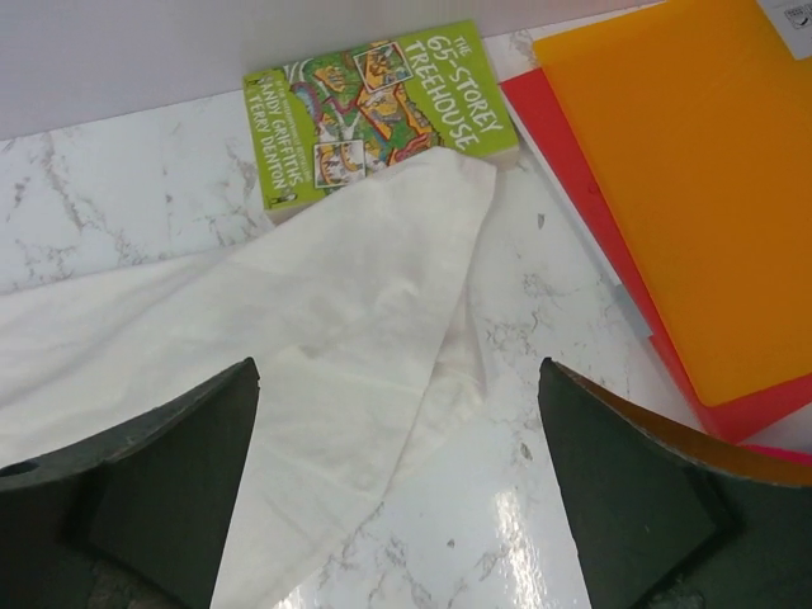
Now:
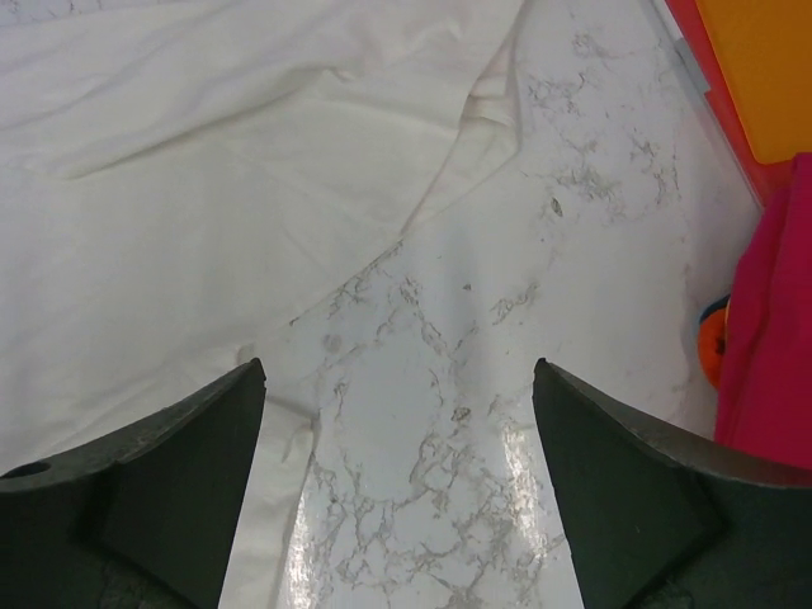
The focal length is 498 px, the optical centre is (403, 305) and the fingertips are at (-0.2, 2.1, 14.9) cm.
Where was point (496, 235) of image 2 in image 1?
[473, 486]
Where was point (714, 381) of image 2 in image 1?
out of view
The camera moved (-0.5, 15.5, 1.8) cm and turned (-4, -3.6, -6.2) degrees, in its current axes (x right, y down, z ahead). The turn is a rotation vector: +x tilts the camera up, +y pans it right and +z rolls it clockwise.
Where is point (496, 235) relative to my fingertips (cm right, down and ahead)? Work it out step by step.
Same point in image 1: (473, 486)
Lens distortion: small
With the camera's turn undone = (473, 486) rotated by (4, 3.6, 6.2) degrees = (485, 457)
Shift in y = 457 - 235 = 222 px
Pixels from centre = 457 - 305 = 152 px
Depth = (focal length × move down - pixels from centre × move ahead) / shift = (498 × 15.5 - 152 × 1.8) / 222 = (7719 - 273.6) / 222 = 7445.4 / 222 = 33.5 cm
Right of the camera = (x - centre x) × depth / focal length = (496 - 403) × 33.5 / 498 = 6.3 cm
Down from the camera = (y - centre y) × depth / focal length = (235 - 305) × 33.5 / 498 = -4.7 cm
Offset = (right, down, depth) - fingertips = (6.3, -4.7, 33.5) - (-0.2, 2.1, 14.9) = (6.5, -6.8, 18.6) cm
Would closing now pinch that exact spot? no
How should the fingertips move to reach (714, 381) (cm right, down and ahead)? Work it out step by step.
Same point in image 1: out of view, so can't triangulate
Estimated depth ≈ 28.7 cm
Right of the camera ≈ 18.2 cm
Down from the camera ≈ 4.4 cm
Offset = (right, down, depth) - fingertips = (18.2, 4.4, 28.7) - (-0.2, 2.1, 14.9) = (18.4, 2.3, 13.8) cm
Would closing now pinch that exact spot? no
